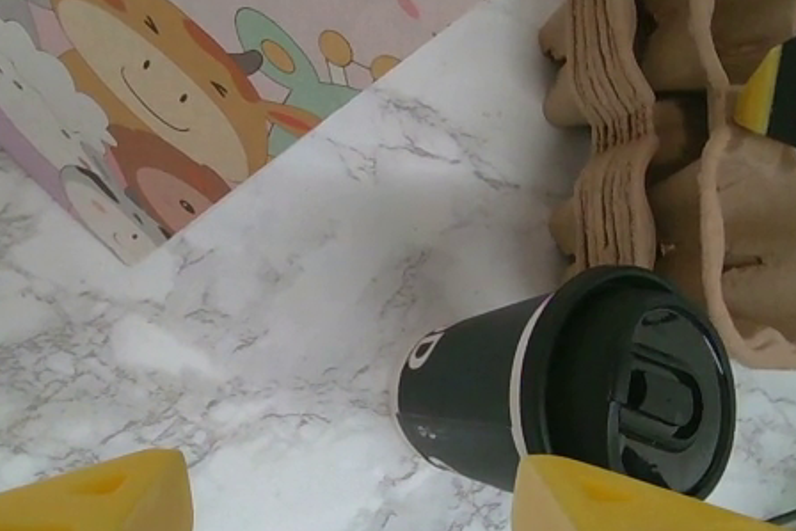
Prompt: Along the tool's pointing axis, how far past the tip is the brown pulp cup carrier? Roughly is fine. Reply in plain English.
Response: The approach depth from the fingertips to the brown pulp cup carrier is about 272 millimeters.

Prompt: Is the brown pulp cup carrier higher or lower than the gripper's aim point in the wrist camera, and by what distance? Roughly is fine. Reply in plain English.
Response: Looking through the wrist camera, the vertical separation between the gripper's forward line and the brown pulp cup carrier is 18 millimeters up.

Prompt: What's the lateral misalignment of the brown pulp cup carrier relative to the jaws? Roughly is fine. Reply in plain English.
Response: The arm's lateral step to align the jaws with the brown pulp cup carrier is 143 millimeters right.

